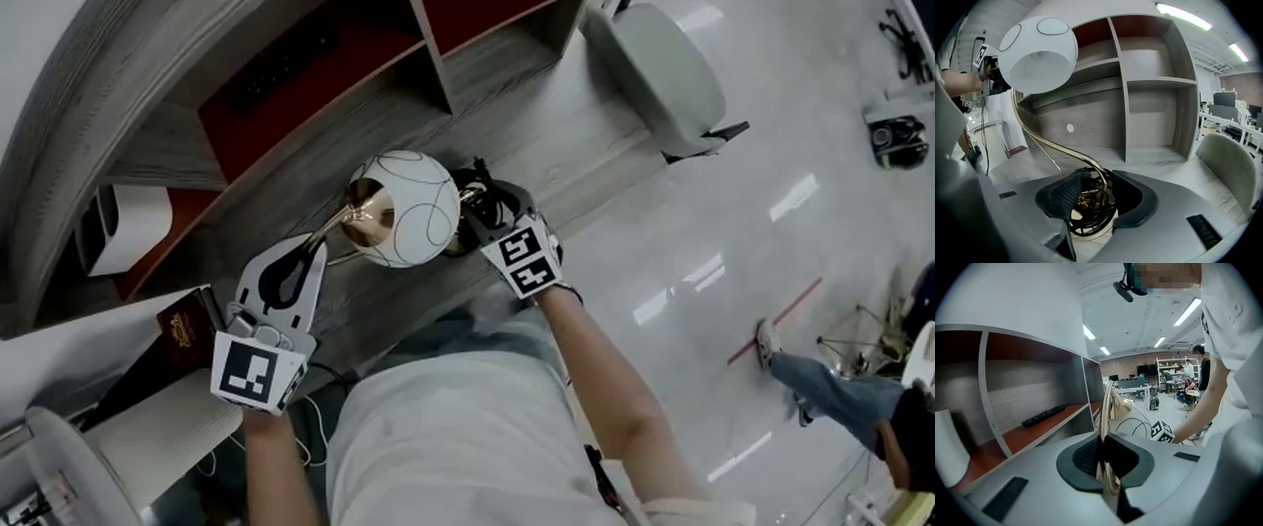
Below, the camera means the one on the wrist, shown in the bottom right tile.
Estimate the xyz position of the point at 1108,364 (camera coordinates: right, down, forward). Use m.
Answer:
(0.646, -1.988, 5.072)

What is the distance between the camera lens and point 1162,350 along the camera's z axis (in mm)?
3916

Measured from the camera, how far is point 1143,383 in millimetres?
2323

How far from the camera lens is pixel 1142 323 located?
2.01 metres

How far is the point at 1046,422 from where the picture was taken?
0.653 ft

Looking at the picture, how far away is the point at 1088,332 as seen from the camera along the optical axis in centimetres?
186.2

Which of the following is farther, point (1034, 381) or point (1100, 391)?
point (1100, 391)

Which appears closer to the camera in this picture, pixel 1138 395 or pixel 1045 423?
pixel 1045 423

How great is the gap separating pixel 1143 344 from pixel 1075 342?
4.81 metres

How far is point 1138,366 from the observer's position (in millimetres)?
4423

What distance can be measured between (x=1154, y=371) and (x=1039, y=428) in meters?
5.46

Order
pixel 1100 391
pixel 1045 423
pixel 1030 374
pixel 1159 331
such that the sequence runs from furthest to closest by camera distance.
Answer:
pixel 1159 331, pixel 1100 391, pixel 1030 374, pixel 1045 423

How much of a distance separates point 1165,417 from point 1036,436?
2594mm

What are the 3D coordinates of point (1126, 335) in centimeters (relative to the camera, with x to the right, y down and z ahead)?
(117.5, -254.5, 289.8)

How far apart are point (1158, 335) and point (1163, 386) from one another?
2753 millimetres

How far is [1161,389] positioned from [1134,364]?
2.27 m

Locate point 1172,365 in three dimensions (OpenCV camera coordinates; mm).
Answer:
(4605, -1802, 3739)

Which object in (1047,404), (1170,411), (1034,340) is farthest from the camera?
(1170,411)

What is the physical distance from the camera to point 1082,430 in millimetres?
405

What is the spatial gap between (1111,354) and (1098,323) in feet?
9.45

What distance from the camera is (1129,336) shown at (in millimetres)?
2945

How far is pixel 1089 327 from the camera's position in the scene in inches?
84.62

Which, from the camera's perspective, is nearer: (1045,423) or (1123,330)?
(1045,423)
